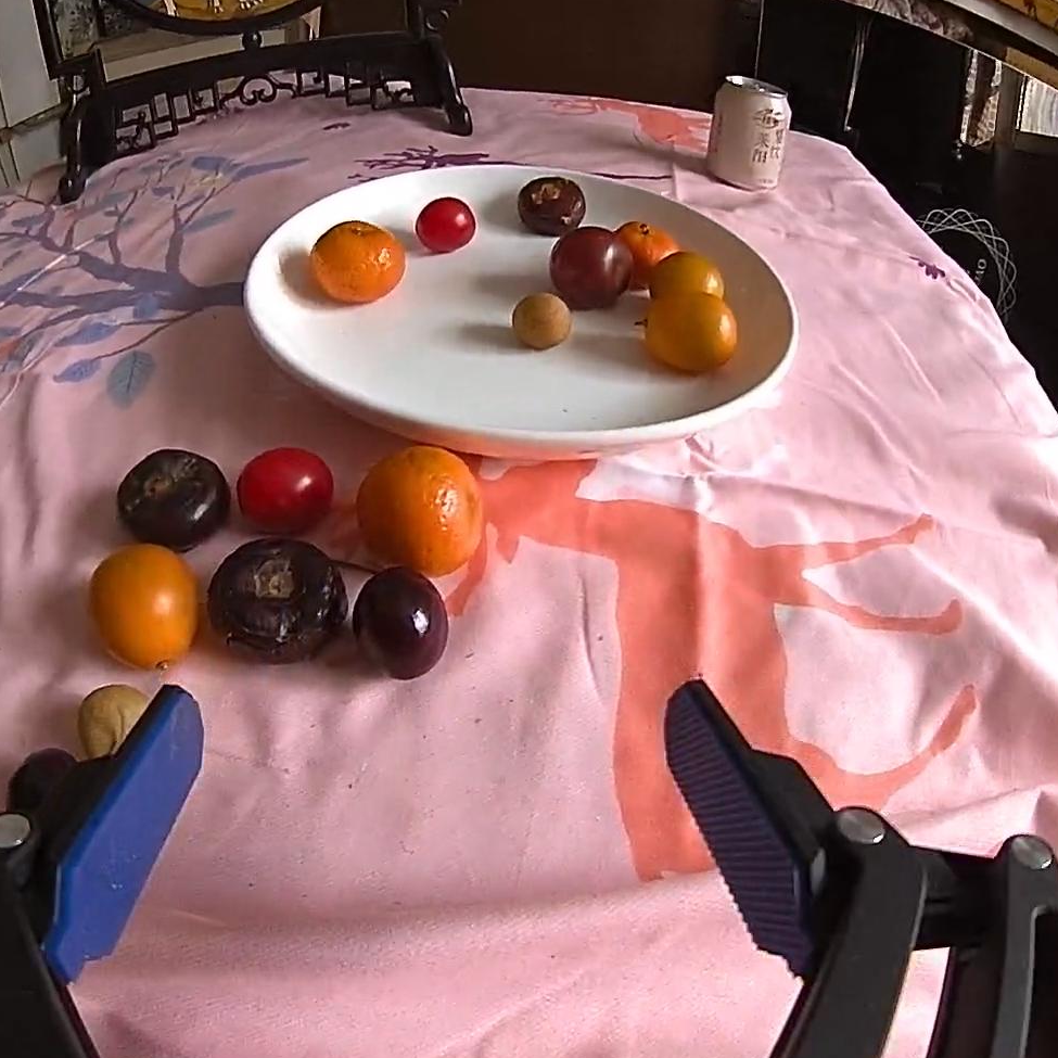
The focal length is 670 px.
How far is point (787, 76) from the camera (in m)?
0.859
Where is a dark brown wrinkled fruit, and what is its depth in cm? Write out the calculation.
Position in the image: (275, 600)
Edge pixels: (236, 647), (319, 551)
Span in pixels = √((319 - 236)² + (647 - 551)²) = 127 px
Physical span ≈ 3.8 cm
Depth = focal length · physical span / span in pixels = 670 · 3.8 / 127 = 20.0 cm
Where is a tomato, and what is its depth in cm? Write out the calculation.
Position in the image: (287, 483)
Edge pixels: (236, 491), (333, 491)
Span in pixels = 333 - 236 = 97 px
Physical span ≈ 3.3 cm
Depth = focal length · physical span / span in pixels = 670 · 3.3 / 97 = 22.8 cm
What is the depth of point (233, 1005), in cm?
11.9
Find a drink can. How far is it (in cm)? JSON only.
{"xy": [751, 115], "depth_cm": 41.4}
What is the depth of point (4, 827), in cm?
6.5
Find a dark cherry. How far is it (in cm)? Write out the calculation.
Position in the image: (402, 615)
Edge pixels: (400, 568), (400, 678)
Span in pixels = 678 - 568 = 110 px
Physical span ≈ 3.0 cm
Depth = focal length · physical span / span in pixels = 670 · 3.0 / 110 = 18.3 cm
